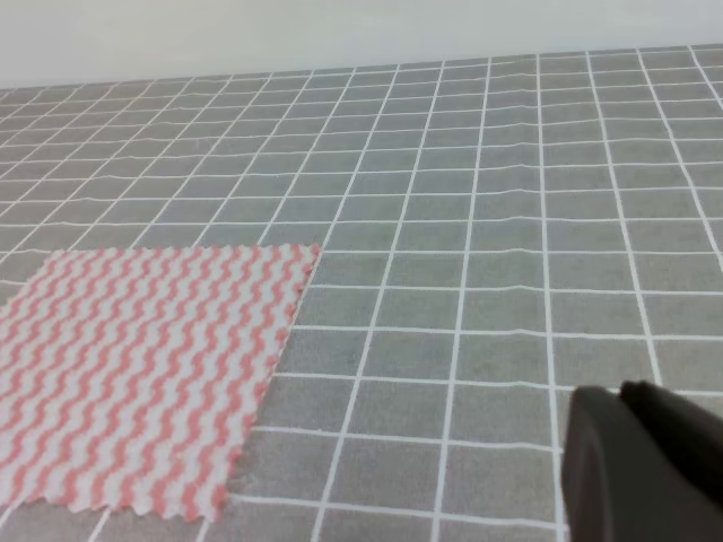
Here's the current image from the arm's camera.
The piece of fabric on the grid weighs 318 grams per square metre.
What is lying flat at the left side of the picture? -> A patterned cloth
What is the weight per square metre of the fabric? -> 318 grams per square metre
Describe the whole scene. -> A grey surface marked with a grid of white lines stretches away towards a pale background. A pink and white cloth with wavy stripes is spread out on the left. A dark, blurry object, likely part of the gripper, pokes in at the bottom right corner.
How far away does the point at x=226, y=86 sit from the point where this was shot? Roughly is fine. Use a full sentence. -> The scene depth at the point at x=226, y=86 is 695 millimeters.
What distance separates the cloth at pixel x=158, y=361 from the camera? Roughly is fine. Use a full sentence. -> The camera is separated from the cloth at pixel x=158, y=361 by 364 millimeters.
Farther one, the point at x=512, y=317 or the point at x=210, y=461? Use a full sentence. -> Comparing how far the point at x=512, y=317 and the point at x=210, y=461 are from the camera, the farther is the point at x=512, y=317.
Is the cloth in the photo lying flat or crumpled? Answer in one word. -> Flat
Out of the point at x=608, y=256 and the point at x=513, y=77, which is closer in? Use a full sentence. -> Looking at the point at x=608, y=256 and the point at x=513, y=77, the camera sits closer to the point at x=608, y=256.
